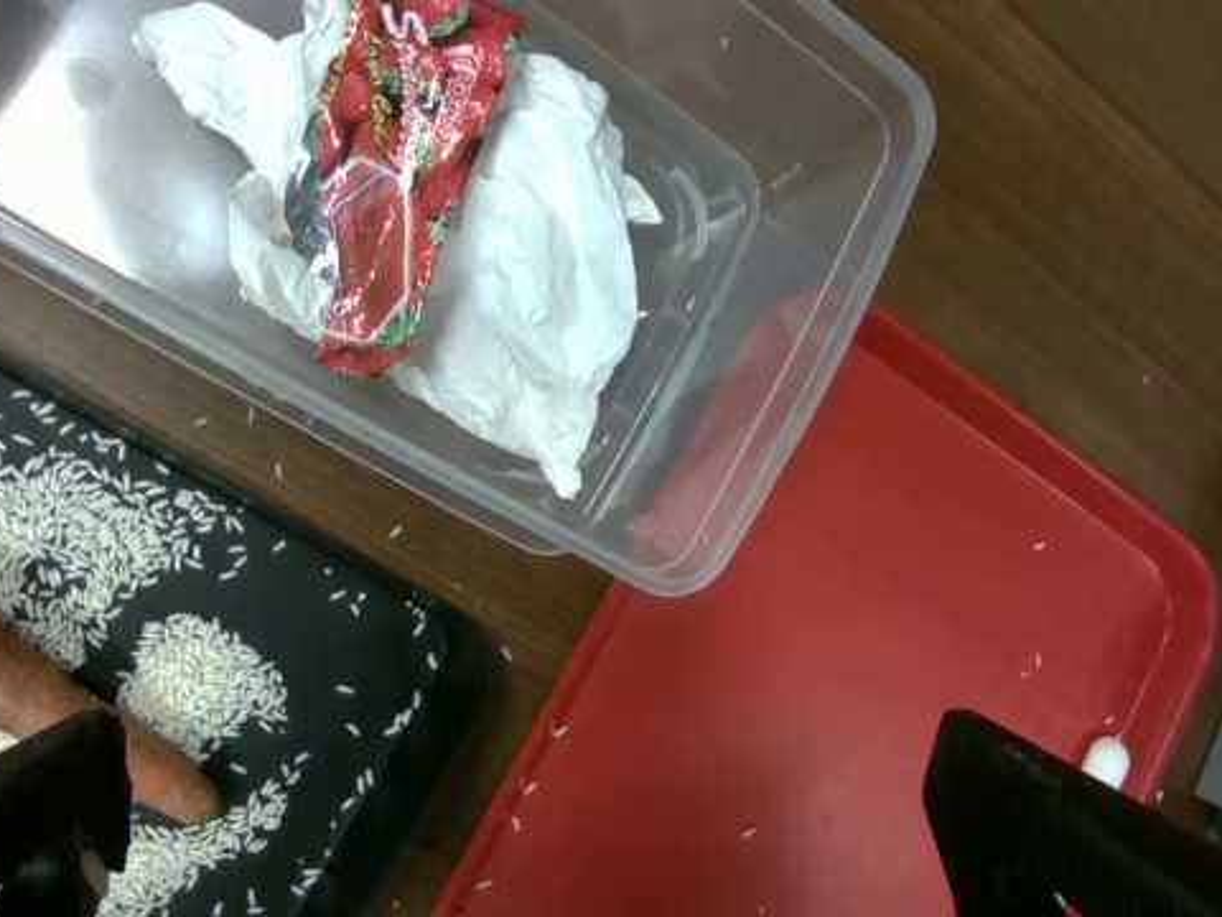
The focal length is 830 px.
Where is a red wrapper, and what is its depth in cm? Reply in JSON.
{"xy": [393, 179], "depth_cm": 27.8}
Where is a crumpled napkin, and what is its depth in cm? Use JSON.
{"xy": [533, 284], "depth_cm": 30.2}
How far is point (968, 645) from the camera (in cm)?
38.7
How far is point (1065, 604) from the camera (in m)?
0.401
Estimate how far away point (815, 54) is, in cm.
26.4
